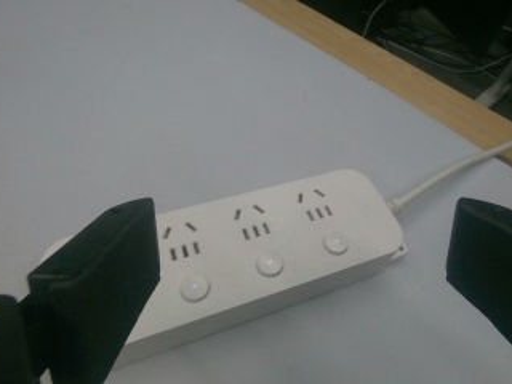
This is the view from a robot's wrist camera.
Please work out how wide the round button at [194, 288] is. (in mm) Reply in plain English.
It measures about 14 mm.
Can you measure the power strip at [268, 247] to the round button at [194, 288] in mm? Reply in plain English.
Close to 46 mm.
